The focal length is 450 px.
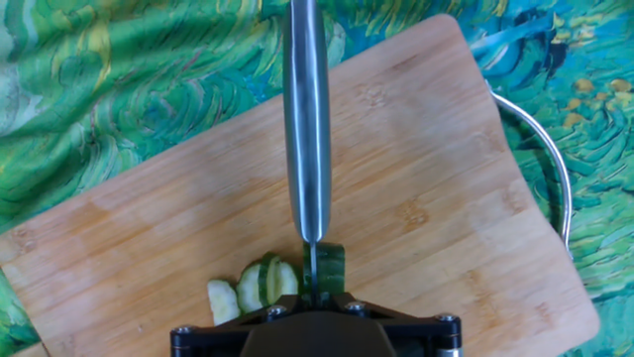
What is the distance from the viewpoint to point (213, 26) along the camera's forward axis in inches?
11.69

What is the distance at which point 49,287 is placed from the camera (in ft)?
0.97

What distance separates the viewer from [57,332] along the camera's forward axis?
0.30m

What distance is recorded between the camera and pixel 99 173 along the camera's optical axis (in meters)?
0.31

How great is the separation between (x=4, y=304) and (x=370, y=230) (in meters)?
0.26

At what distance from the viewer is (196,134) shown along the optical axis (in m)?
0.31

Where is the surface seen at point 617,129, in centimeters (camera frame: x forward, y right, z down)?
(30.1, 20.0, -3.7)

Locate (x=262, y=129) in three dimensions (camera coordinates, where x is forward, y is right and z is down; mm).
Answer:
(291, -38, -36)

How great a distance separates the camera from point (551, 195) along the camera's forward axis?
304mm

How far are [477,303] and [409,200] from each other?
82 millimetres

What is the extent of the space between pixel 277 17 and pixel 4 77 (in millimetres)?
190

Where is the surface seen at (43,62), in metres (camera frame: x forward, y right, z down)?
(0.301, -0.186, -0.082)

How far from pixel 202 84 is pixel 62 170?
110 mm

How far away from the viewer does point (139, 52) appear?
30.0cm

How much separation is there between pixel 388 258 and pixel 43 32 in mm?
277

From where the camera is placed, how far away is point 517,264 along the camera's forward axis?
0.962ft

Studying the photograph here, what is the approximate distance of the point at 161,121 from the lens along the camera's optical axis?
30.5 centimetres

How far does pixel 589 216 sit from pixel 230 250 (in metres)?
0.24
